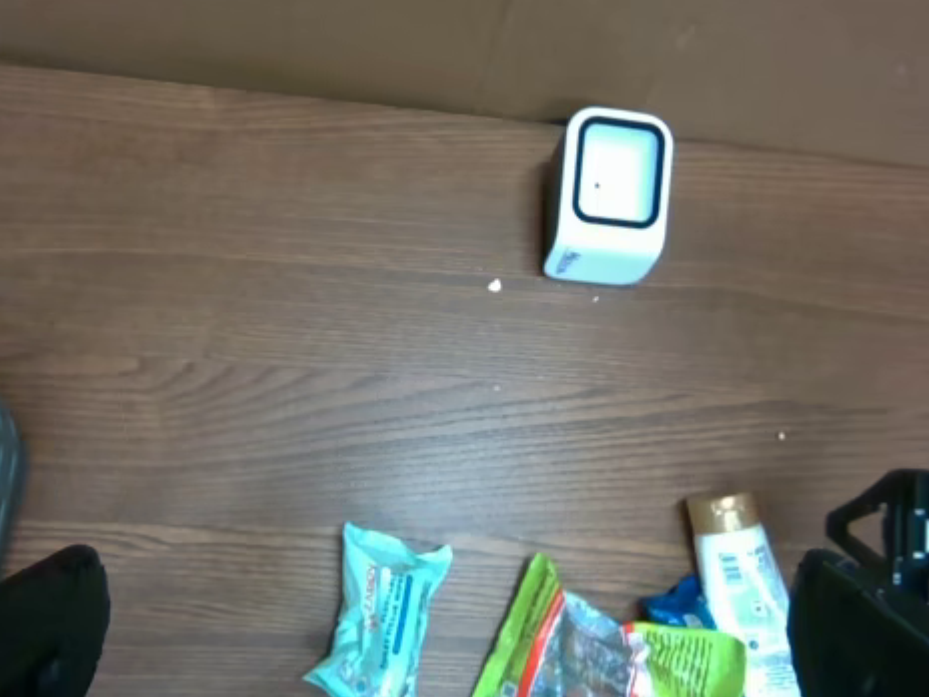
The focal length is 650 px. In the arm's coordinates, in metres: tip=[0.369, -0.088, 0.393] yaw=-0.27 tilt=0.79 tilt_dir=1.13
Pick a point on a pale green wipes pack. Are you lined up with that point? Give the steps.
Pale green wipes pack: at (391, 579)
Where the gripper would land if it went straight down: (346, 571)
Gap right in the picture ≈ 0.030 m
Gap up in the picture ≈ -0.005 m
Picture right, in the arm's axes = (cos(yaw), sin(yaw)) = (cos(-0.27), sin(-0.27)) = (0.964, -0.267)
Picture up, in the arm's axes = (-sin(yaw), cos(yaw)) = (0.267, 0.964)
Move = gap right × picture right + gap up × picture up = 0.030 × (0.964, -0.267) + (-0.005) × (0.267, 0.964) = (0.028, -0.013) m
Goal = tip + move = (0.369, -0.088) + (0.028, -0.013) = (0.397, -0.101) m
Distance to move = √(0.028² + (-0.013)²) = 0.031 m
Lined up (within 0.02 m)? 0.031 ≥ 0.02, so no
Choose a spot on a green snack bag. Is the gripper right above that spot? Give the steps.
Green snack bag: at (573, 661)
Where the gripper would land if it went straight down: (346, 571)
Gap right in the picture ≈ 0.155 m
Gap up in the picture ≈ -0.058 m
Picture right, in the arm's axes = (cos(yaw), sin(yaw)) = (cos(-0.27), sin(-0.27)) = (0.964, -0.267)
Picture up, in the arm's axes = (-sin(yaw), cos(yaw)) = (0.267, 0.964)
Move = gap right × picture right + gap up × picture up = 0.155 × (0.964, -0.267) + (-0.058) × (0.267, 0.964) = (0.134, -0.097) m
Goal = tip + move = (0.369, -0.088) + (0.134, -0.097) = (0.503, -0.185) m
Distance to move = √(0.134² + (-0.097)²) = 0.165 m
Lined up (within 0.02 m)? 0.165 ≥ 0.02, so no
